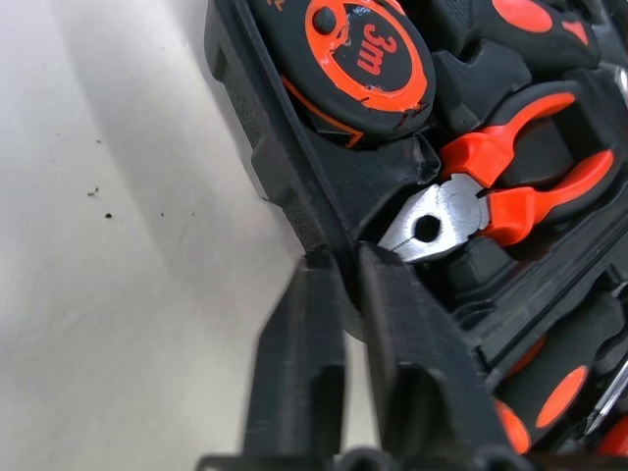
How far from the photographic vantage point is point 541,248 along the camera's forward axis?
0.123 meters

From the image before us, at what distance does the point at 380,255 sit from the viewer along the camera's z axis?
0.313ft

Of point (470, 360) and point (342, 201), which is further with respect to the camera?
point (342, 201)

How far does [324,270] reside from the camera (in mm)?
87

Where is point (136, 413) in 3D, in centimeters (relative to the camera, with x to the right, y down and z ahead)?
(-4.7, 4.7, 10.3)

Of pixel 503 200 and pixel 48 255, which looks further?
pixel 503 200

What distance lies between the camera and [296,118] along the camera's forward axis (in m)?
0.099

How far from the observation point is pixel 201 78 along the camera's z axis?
126mm

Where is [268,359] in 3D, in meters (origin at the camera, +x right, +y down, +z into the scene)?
(-0.008, 0.021, 0.066)

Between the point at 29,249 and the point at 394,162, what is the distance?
0.100m

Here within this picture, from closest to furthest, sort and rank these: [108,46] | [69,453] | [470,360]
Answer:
[470,360] → [69,453] → [108,46]

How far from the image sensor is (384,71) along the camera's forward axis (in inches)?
4.25

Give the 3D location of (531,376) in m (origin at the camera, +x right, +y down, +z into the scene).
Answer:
(0.069, 0.044, 0.122)

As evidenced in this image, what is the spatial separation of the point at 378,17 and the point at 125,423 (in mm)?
133

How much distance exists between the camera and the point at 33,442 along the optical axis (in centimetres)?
9.3

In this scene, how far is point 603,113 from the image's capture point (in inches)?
5.44

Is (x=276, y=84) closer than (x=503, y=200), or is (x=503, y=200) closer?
(x=276, y=84)

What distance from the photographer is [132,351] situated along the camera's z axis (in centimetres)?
10.5

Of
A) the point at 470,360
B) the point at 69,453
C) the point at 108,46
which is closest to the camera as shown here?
the point at 470,360

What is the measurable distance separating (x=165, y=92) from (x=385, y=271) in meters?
0.088

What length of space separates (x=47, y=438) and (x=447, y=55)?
0.508ft

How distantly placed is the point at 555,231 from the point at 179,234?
0.122 metres

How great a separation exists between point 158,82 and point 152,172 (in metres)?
0.029
